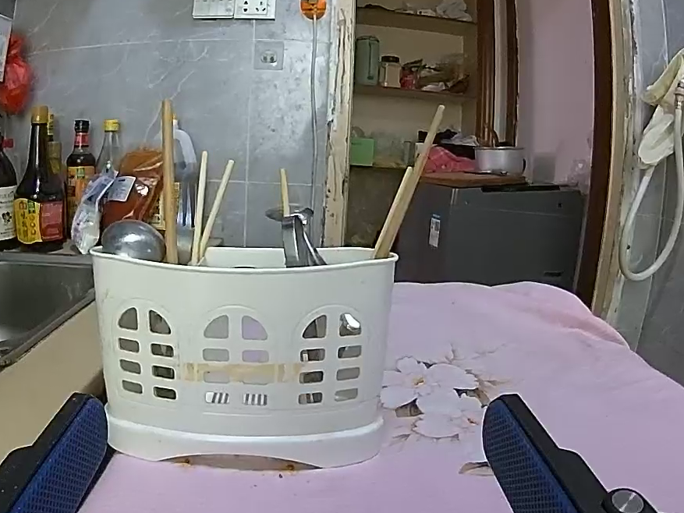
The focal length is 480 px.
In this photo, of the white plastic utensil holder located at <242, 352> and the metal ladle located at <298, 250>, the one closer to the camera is the white plastic utensil holder.
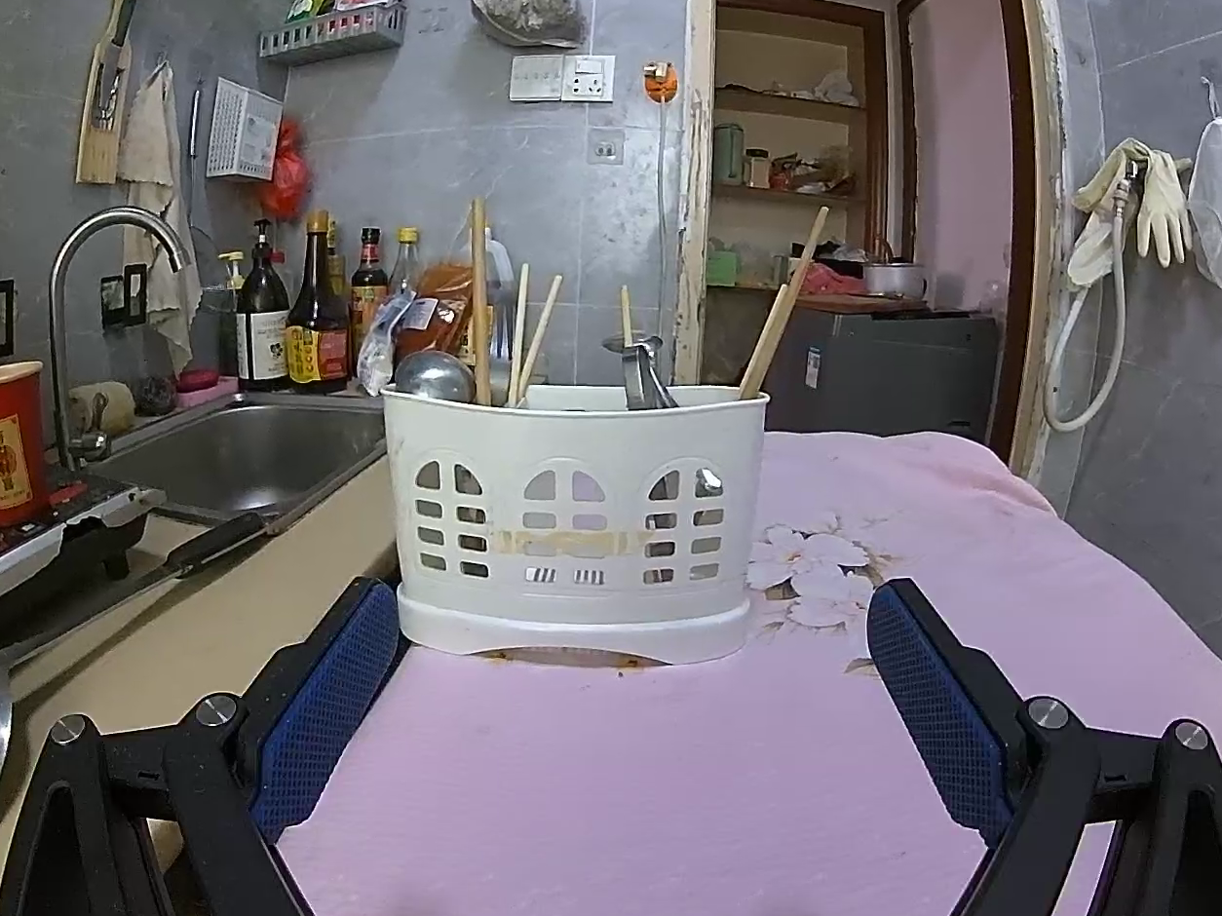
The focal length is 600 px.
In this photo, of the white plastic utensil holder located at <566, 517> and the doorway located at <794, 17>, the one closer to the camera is the white plastic utensil holder.
